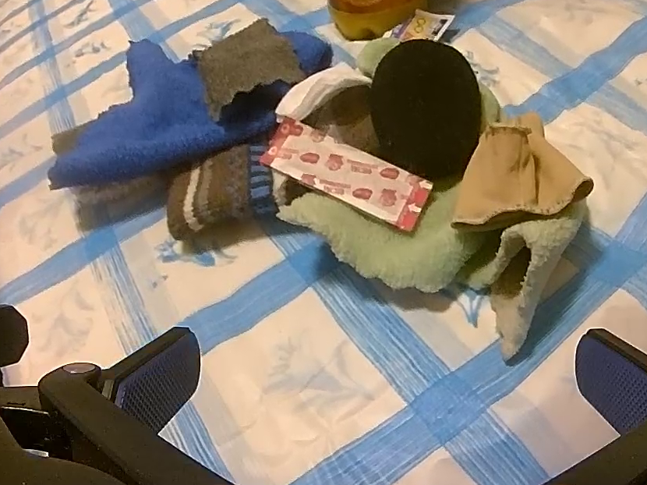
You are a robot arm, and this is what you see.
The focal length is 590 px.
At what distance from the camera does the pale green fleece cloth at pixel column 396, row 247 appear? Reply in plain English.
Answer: The camera is 296 mm from the pale green fleece cloth at pixel column 396, row 247.
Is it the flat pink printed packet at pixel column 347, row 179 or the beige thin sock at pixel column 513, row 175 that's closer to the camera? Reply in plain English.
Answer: Going with the beige thin sock.
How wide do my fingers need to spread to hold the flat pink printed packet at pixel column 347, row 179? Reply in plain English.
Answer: Roughly 29 mm.
